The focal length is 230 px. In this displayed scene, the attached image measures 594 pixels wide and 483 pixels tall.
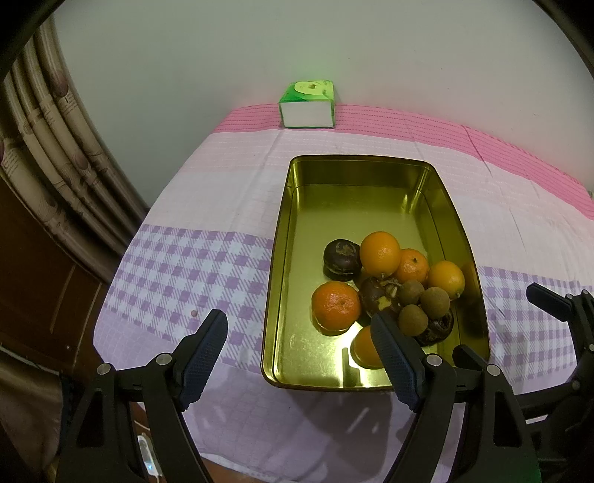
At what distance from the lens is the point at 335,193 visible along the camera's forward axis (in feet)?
0.901

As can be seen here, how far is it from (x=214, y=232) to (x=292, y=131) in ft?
0.801

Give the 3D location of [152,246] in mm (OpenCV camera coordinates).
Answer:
(-196, -7, 263)

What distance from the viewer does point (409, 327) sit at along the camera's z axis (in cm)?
15.1

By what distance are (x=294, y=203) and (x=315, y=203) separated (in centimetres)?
2.5

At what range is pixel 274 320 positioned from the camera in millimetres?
175

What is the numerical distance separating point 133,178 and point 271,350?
1022 mm

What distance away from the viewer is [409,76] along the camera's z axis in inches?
13.05

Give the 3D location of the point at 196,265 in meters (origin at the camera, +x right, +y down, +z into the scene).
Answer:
(-0.113, 0.016, 0.239)

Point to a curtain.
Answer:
(56, 123)

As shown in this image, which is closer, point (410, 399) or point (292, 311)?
point (410, 399)

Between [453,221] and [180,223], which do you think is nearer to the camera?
[453,221]

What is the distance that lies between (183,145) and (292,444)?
78.1cm

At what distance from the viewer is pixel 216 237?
0.839ft

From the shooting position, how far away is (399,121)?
382mm

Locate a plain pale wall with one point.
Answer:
(297,45)

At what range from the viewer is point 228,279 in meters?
0.225

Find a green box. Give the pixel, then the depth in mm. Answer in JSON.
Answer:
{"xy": [307, 106], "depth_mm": 342}

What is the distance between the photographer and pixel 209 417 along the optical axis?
15.3cm

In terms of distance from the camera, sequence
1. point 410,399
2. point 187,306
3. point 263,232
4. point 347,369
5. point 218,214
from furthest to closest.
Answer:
point 218,214
point 263,232
point 187,306
point 347,369
point 410,399

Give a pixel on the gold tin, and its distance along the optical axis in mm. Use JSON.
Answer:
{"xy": [282, 230], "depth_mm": 210}
